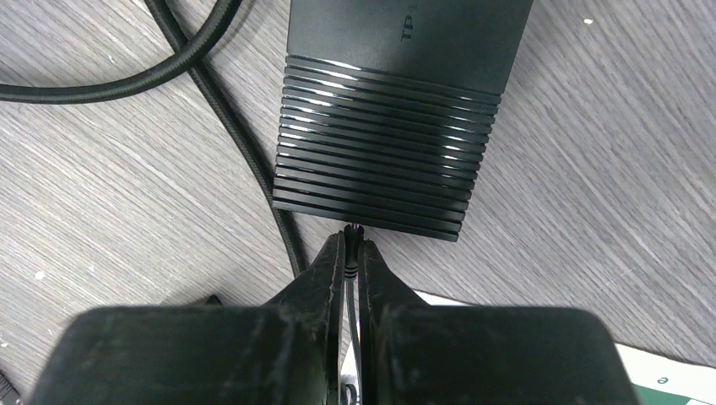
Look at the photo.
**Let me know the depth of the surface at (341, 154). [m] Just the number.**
0.118

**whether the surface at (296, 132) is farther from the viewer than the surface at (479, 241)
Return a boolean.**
False

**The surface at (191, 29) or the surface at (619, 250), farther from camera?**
surface at (619, 250)

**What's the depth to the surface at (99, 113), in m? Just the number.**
0.145

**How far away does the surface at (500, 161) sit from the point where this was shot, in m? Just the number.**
0.142

